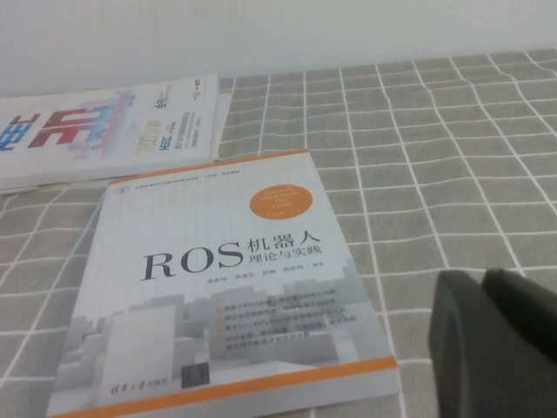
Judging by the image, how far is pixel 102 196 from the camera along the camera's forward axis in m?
0.502

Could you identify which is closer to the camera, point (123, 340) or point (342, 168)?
point (123, 340)

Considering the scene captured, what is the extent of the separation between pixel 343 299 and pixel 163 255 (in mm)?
136

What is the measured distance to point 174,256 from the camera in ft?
1.242

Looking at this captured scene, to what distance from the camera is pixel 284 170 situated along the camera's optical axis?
0.462 m

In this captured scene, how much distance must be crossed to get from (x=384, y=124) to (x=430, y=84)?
0.119 meters

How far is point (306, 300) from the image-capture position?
329 millimetres

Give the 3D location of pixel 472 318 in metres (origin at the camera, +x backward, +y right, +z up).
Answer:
(-0.091, 0.034, -0.018)

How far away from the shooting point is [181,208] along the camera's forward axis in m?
0.430

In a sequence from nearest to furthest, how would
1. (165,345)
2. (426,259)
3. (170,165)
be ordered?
1. (165,345)
2. (426,259)
3. (170,165)

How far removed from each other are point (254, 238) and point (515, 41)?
49.6cm

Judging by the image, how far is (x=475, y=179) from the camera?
0.453m

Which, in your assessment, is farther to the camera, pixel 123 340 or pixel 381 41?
pixel 381 41

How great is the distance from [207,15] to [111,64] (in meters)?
0.145

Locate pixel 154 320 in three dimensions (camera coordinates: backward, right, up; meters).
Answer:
(-0.327, -0.072, -0.066)

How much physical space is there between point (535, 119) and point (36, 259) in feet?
1.584

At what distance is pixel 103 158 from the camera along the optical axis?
1.760 feet

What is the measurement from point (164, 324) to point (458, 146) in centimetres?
33.0

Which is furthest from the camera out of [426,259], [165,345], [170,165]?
[170,165]

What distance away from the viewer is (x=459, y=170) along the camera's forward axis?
0.469 metres

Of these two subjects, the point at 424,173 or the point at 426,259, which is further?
the point at 424,173

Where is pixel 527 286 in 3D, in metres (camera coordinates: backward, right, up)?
(-0.103, 0.050, -0.014)

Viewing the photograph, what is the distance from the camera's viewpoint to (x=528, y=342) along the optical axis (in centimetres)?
8.3
